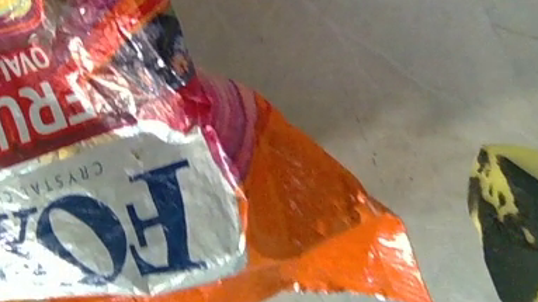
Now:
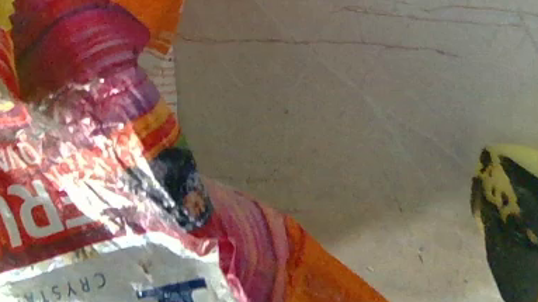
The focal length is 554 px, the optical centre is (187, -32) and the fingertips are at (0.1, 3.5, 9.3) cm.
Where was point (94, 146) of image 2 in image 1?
[99, 23]
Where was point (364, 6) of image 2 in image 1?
out of view
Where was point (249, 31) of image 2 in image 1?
out of view
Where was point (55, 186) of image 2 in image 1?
[61, 86]
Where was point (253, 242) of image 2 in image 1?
[227, 102]
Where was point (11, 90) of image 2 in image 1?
out of view
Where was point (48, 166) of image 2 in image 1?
[56, 67]
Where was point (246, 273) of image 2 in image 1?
[221, 124]
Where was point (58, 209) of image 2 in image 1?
[63, 109]
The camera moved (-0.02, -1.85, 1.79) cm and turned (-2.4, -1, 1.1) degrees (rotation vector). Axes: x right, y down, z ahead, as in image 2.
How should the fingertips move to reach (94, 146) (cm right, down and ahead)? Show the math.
Same point in image 1: (99, 23)
Lens distortion: small
Without the rotation = (99, 23) rotated by (2.4, 1, -1.1) degrees = (110, 1)
Parallax in y = 1 − 146 = -145 px
Pixels from centre = 1 − (-32) = 33 px
Depth = (focal length × move down − pixels from centre × move ahead) ÷ parallax = (554 × (-1.85) − 33 × 1.79) ÷ (-145) = (-1024.9 − 59.07) ÷ (-145) = -1083.97 ÷ (-145) = 7.5 cm
Right of the camera = (x − centre x) × depth ÷ focal length = (94 − 187) × 7.5 ÷ 554 = -1.3 cm
Down from the camera = (y − centre y) × depth ÷ focal length = (146 − (-32)) × 7.5 ÷ 554 = 2.4 cm
From the fingertips = (right, down, depth) − fingertips = (-1.3, 2.4, 7.5) − (0.1, 3.5, 9.3) = (-1.4, -1.1, -1.8) cm
Between the fingers? no
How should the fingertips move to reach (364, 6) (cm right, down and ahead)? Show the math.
Same point in image 1: out of view, so can't triangulate
Depth by eye ≈ 10.3 cm
Right of the camera = (x − centre x) × depth ÷ focal length = (364 − 187) × 10.3 ÷ 554 = 3.3 cm
Down from the camera = (y − centre y) × depth ÷ focal length = (6 − (-32)) × 10.3 ÷ 554 = 0.7 cm
From the fingertips = (right, down, depth) − fingertips = (3.3, 0.7, 10.3) − (0.1, 3.5, 9.3) = (3.2, -2.8, 1.0) cm
Between the fingers? no
